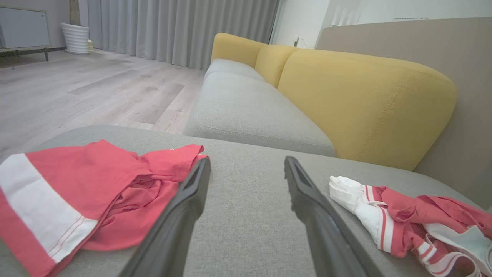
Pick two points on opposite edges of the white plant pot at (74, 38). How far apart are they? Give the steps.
Actual size ≈ 28.4 cm
Endpoints: (65, 38), (88, 38)
Size in the image = 88 - 65 = 23 px
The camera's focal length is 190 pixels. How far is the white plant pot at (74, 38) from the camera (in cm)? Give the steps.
Distance from the camera = focal length × actual size / size in the image = 190 × 28.4 / 23 = 234.6 cm
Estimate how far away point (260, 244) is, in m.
0.224
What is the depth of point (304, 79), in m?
1.151
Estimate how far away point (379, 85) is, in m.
0.622
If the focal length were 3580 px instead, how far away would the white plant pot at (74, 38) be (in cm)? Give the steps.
Distance from the camera = focal length × actual size / size in the image = 3580 × 28.4 / 23 = 4420.5 cm
